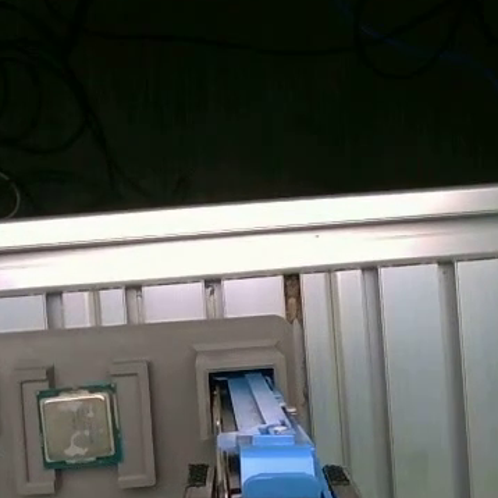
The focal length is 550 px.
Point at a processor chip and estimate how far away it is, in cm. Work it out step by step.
Position in the image: (79, 422)
Edge pixels: (75, 388), (82, 466)
Apparent span = sqrt((82 - 75)^2 + (466 - 388)^2) = 78 px
True span: about 3.6 cm
Depth = focal length * true span / apparent span = 550 * 3.6 / 78 = 25.4 cm
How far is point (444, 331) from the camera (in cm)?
28.1
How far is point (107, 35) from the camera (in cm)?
109.1
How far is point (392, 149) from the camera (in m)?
1.107
